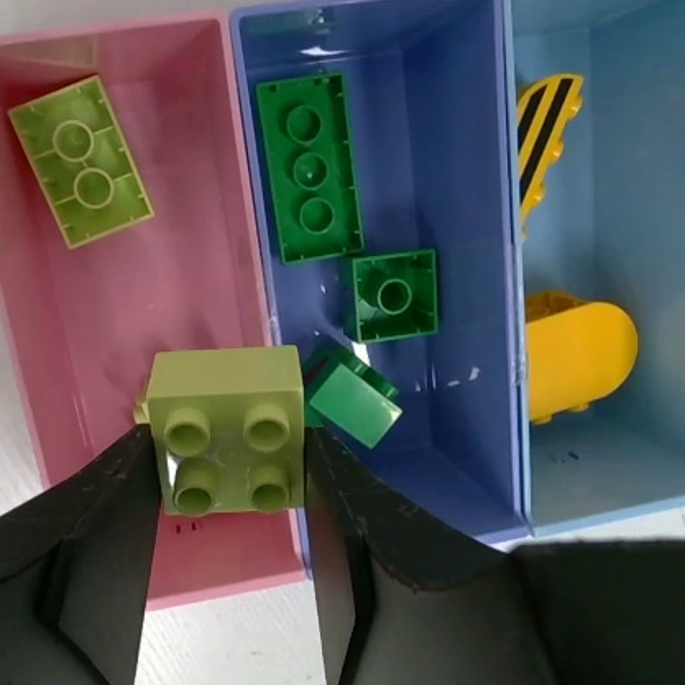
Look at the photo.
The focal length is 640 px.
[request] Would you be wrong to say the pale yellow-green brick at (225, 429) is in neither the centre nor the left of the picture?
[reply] yes
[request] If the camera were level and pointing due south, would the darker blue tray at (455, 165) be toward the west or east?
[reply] west
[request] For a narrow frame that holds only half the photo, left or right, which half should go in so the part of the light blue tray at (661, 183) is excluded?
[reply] left
